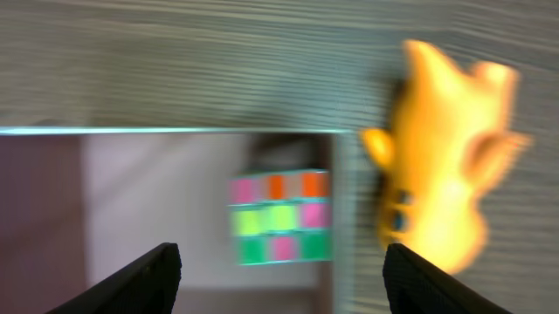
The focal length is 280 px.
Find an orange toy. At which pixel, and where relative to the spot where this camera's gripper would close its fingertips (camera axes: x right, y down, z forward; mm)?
[441, 157], offset (96, -34, 70)

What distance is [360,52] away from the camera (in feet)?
0.719

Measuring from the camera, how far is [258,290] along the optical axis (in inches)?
9.10

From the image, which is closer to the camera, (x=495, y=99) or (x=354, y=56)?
(x=495, y=99)

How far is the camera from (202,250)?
9.06 inches

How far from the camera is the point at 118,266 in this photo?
0.232 meters

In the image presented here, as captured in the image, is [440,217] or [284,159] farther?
[284,159]

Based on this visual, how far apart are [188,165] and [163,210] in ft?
0.139

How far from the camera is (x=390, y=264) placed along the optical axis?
0.089 m

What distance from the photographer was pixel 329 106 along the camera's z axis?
0.729ft

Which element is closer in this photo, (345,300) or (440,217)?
(440,217)

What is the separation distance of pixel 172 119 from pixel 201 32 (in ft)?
0.234

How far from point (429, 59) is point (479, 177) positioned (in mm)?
72

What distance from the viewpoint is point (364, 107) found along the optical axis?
22.2 centimetres

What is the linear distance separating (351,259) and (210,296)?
0.119 m

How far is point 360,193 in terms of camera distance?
0.225m

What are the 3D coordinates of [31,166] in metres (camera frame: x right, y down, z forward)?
(-0.166, 0.007, 0.190)

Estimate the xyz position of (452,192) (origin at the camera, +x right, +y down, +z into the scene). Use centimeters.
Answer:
(10.1, 2.1, 16.3)
